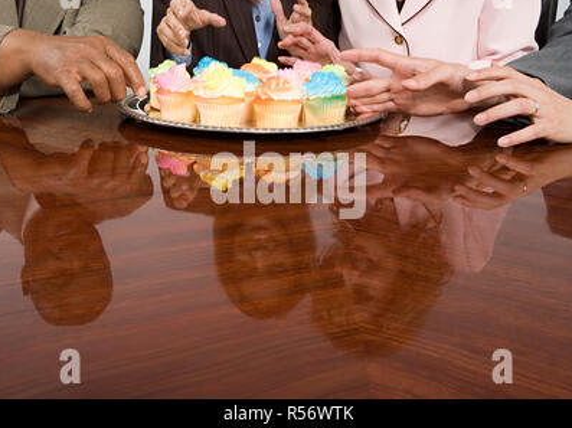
Input: Need the silver serving tray's length. Use m.
Output: roughly 0.36 m
Input: Does the blue frosted cupcake at (324, 100) fit in 0.05 m of space side to side? Return a boolean.
Output: false
Input: What's the camera depth reading for the pink frosted cupcake at (176, 95), in m?
Output: roughly 1.24 m
Input: From the camera, how far is the silver serving tray, in m?
Output: roughly 1.23 m
Input: How far should the jaws open to grab the cupcake at (221, 97), in m?
Output: roughly 0.06 m
Input: How far does the pink frosted cupcake at (176, 95) extend at its longest, in m?
Output: roughly 0.07 m
